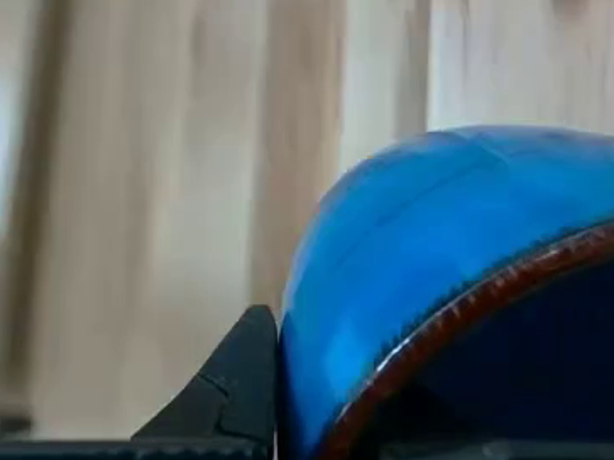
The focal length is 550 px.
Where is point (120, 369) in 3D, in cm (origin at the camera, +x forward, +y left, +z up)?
(28.5, 10.1, -7.6)

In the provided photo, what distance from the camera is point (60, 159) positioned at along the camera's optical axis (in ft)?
1.022

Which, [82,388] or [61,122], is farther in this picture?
[61,122]

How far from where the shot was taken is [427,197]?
0.277 feet

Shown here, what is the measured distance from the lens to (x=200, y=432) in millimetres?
59

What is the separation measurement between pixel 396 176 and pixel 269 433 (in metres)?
0.051

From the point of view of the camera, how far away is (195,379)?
7.3 cm

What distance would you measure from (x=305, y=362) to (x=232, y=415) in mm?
17

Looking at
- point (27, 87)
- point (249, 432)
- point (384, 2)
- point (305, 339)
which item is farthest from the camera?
point (384, 2)

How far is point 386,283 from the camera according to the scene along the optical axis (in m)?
0.074

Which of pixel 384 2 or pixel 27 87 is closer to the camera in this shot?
pixel 27 87

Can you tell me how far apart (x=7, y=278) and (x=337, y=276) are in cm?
23.7

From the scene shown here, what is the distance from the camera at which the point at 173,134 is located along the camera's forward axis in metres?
0.304

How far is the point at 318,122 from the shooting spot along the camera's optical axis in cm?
29.3

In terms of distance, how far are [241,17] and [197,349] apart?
186mm

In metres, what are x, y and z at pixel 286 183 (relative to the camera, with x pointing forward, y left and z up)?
(0.290, 0.012, 0.024)

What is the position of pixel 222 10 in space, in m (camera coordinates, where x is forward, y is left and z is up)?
(0.313, 0.049, 0.126)

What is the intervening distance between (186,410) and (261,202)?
229 millimetres

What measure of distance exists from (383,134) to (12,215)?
0.636 feet

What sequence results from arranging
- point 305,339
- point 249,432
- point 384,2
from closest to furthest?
1. point 249,432
2. point 305,339
3. point 384,2

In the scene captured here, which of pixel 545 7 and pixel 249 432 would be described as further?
pixel 545 7

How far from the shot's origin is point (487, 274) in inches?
2.54

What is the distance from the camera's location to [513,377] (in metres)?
0.123
